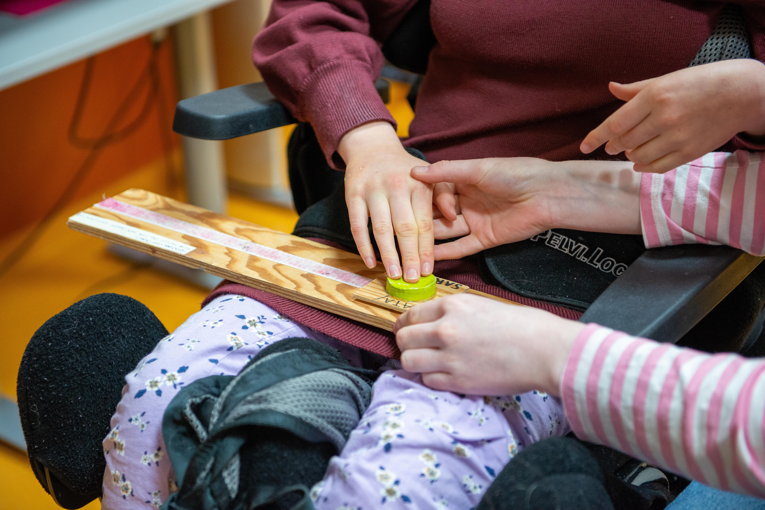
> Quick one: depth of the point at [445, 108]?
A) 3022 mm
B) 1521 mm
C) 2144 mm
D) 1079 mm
D) 1079 mm
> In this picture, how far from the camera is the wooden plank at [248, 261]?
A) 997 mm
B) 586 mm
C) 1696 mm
A) 997 mm
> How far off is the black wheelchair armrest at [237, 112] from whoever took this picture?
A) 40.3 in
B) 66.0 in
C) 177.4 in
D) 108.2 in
A) 40.3 in
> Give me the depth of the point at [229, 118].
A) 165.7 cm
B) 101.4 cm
B) 101.4 cm
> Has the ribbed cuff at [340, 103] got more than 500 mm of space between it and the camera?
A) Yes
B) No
A) Yes
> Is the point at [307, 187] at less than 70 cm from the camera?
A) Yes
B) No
B) No
